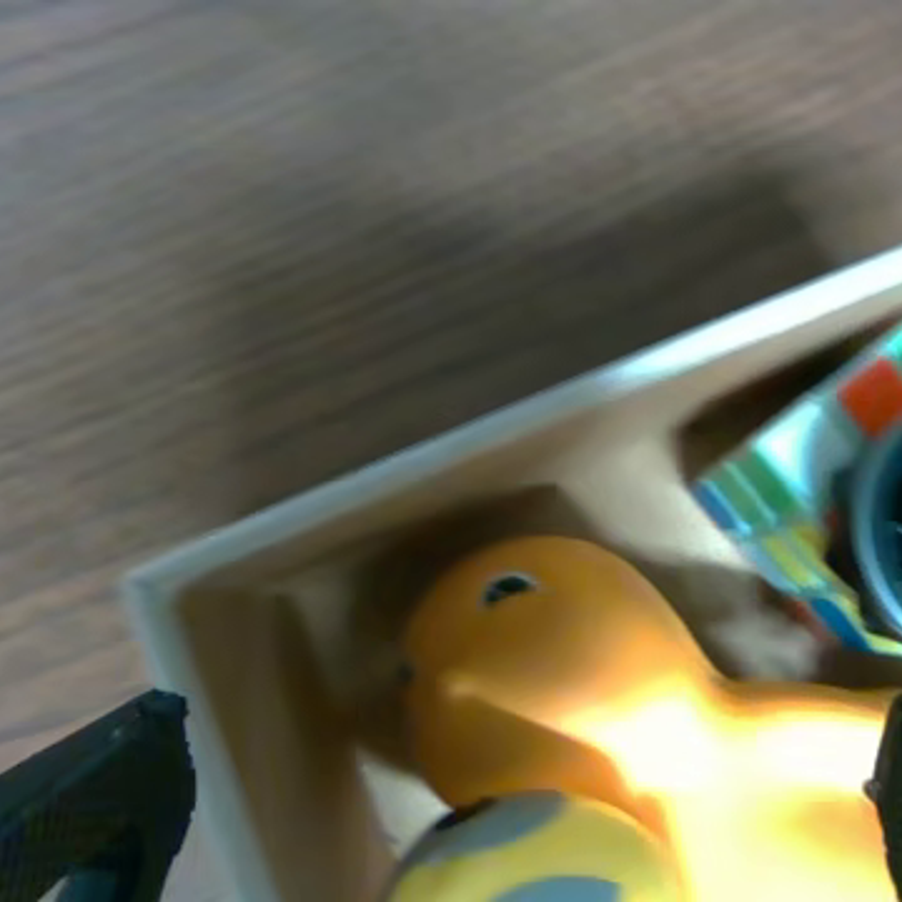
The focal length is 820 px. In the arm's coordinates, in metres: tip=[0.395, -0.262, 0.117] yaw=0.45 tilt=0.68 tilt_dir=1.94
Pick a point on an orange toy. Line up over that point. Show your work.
Orange toy: at (575, 700)
Going straight down, the gripper lands at: (494, 700)
Error right in the image ≈ 0.016 m
Error up in the image ≈ 0.000 m
Image right, in the arm's axes = (cos(yaw), sin(yaw)) = (cos(0.45), sin(0.45)) = (0.900, 0.435)
Image up, in the arm's axes = (-sin(yaw), cos(yaw)) = (-0.435, 0.900)
Move = error right × image right + error up × image up = 0.016 × (0.900, 0.435) + 0.000 × (-0.435, 0.900) = (0.014, 0.007) m
Target = tip + move = (0.395, -0.262) + (0.014, 0.007) = (0.409, -0.255) m
Length of the move = √(0.014² + 0.007²) = 0.016 m
Already lined up (within 0.02 m)? 0.016 < 0.02, so yes
